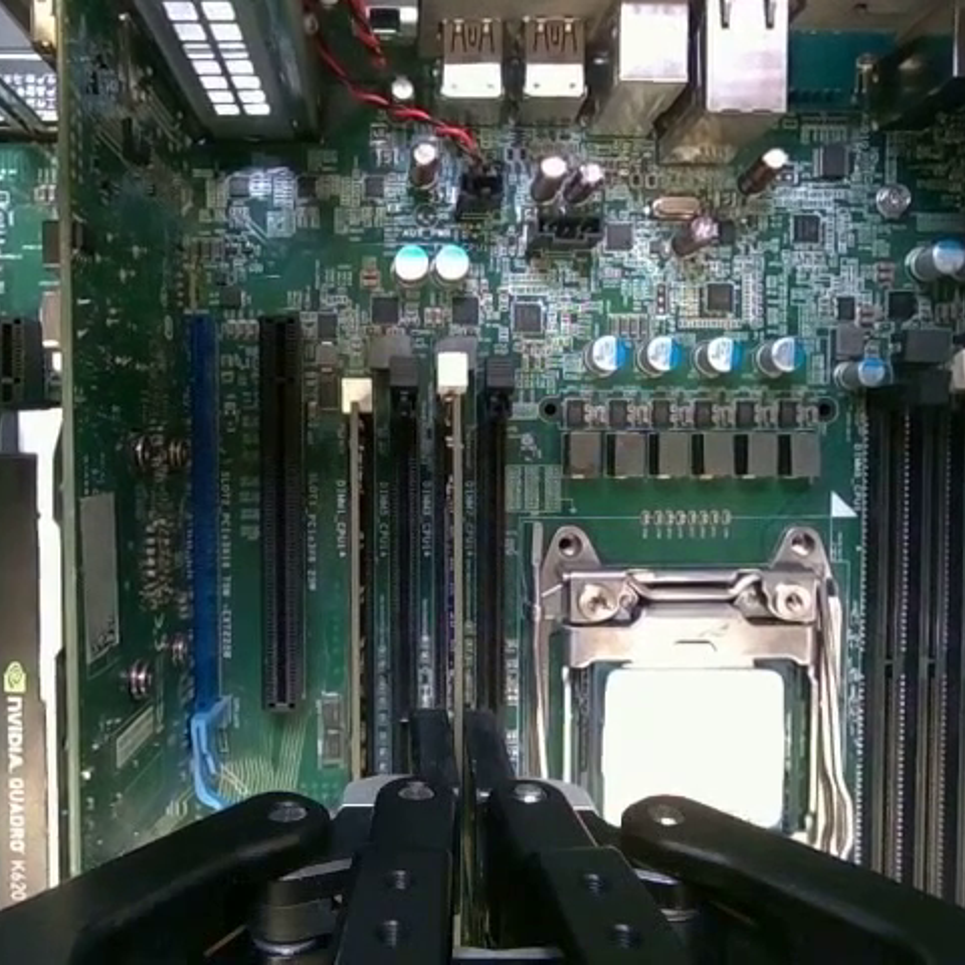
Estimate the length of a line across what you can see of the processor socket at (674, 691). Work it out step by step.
Actual size ≈ 7.2 cm
Opposite edges: (535, 691), (839, 691)
Size in the image = 839 - 535 = 304 px
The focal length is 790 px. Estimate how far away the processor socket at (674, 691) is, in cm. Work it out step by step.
Distance = focal length * actual size / size in the image = 790 * 7.2 / 304 = 18.7 cm
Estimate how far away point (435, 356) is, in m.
0.184
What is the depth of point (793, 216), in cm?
18.7
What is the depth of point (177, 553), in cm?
16.7
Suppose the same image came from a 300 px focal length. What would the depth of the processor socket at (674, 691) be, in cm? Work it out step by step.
Distance = focal length * actual size / size in the image = 300 * 7.2 / 304 = 7.1 cm
